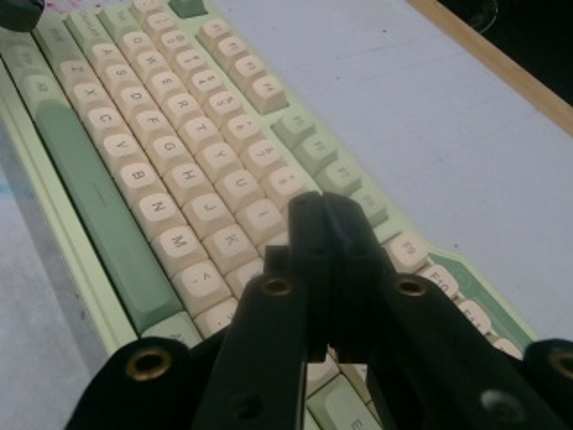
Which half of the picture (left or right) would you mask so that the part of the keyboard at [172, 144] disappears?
left
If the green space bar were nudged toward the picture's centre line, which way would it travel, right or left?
right
